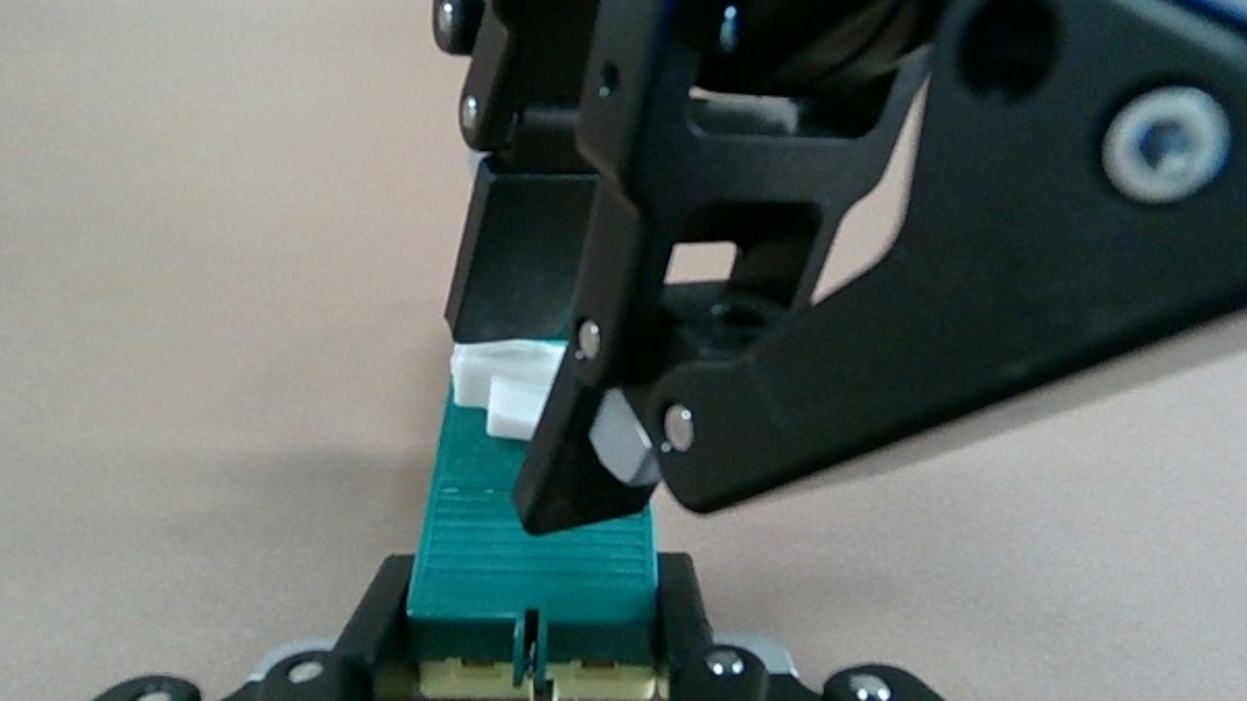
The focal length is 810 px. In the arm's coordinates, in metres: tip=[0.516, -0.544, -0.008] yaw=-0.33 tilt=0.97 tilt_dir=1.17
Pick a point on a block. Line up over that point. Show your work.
Block: at (525, 565)
Spot straight below the gripper: (539, 599)
Offset right in the image ≈ -0.003 m
Offset up in the image ≈ -0.010 m (as if seen from straight overhead; perspective puts the point's pixel above the landing spot)
Image right, in the arm's axes = (cos(yaw), sin(yaw)) = (cos(-0.33), sin(-0.33)) = (0.946, -0.324)
Image up, in the arm's axes = (-sin(yaw), cos(yaw)) = (0.324, 0.946)
Move = offset right × image right + offset up × image up = -0.003 × (0.946, -0.324) + (-0.010) × (0.324, 0.946) = (-0.006, -0.008) m
Target = tip + move = (0.516, -0.544) + (-0.006, -0.008) = (0.510, -0.552) m
Length of the move = √((-0.006)² + (-0.008)²) = 0.010 m
Lined up before the move (within 0.02 m)? 0.010 < 0.02, so yes
